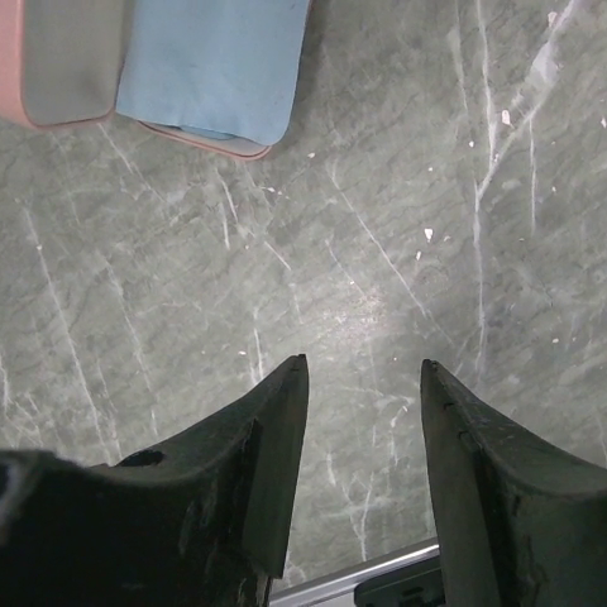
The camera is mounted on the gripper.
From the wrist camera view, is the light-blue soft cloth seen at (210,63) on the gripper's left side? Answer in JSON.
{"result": true}
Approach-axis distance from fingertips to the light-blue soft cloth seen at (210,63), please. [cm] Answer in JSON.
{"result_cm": 15}
